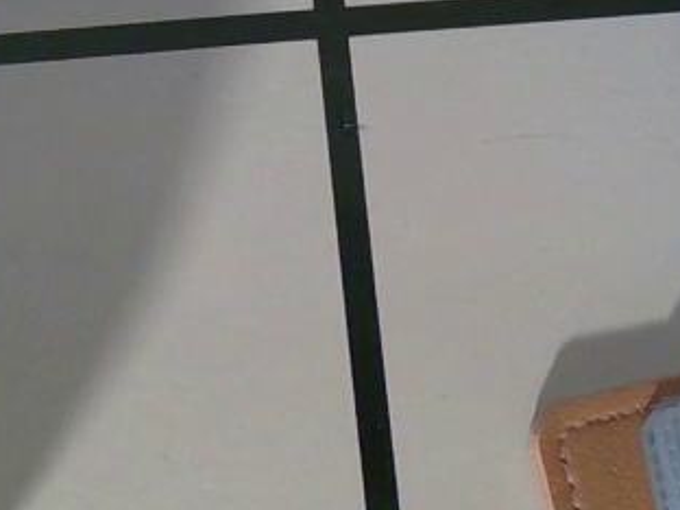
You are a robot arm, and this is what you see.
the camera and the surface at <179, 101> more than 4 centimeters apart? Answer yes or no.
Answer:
Yes.
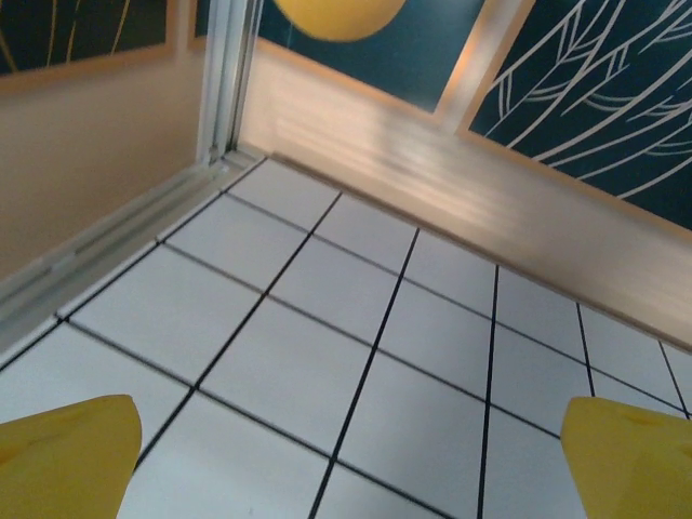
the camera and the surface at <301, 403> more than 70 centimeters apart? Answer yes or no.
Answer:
No.
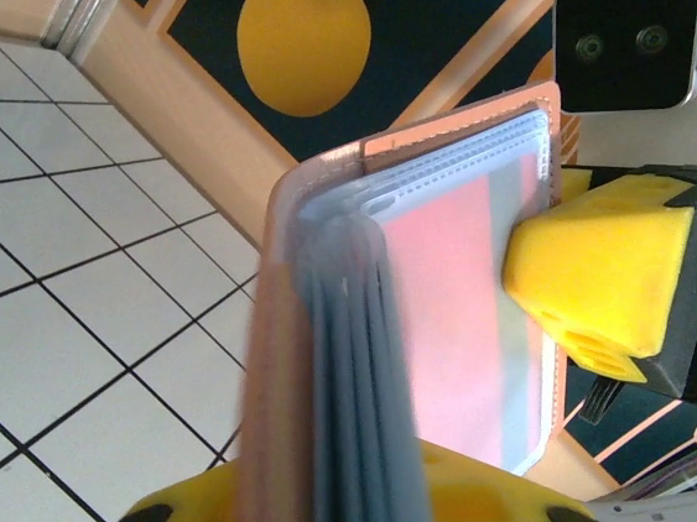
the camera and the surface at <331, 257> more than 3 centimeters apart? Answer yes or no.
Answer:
Yes.
